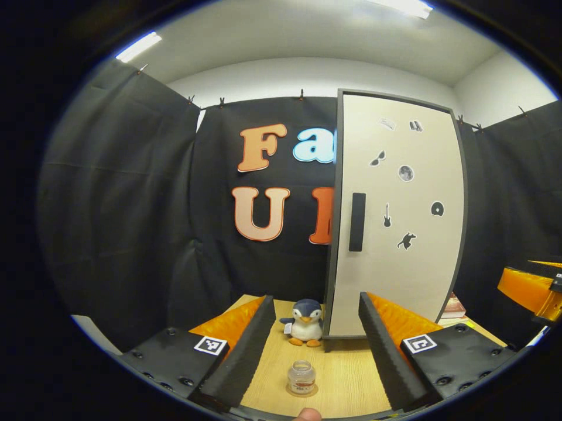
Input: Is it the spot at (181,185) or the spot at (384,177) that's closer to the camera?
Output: the spot at (384,177)
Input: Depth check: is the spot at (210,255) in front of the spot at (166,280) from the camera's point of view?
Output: no
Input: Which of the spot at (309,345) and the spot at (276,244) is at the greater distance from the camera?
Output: the spot at (276,244)
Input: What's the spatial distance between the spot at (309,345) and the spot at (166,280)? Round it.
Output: ~77cm
